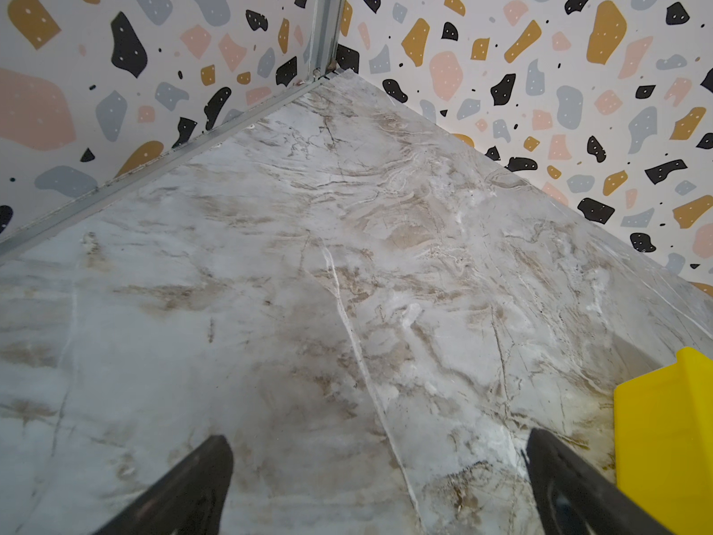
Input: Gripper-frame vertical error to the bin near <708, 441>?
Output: down 0.092 meters
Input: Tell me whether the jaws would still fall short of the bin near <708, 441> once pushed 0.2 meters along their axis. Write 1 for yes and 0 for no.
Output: 0
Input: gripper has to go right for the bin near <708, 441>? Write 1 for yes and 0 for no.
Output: 1
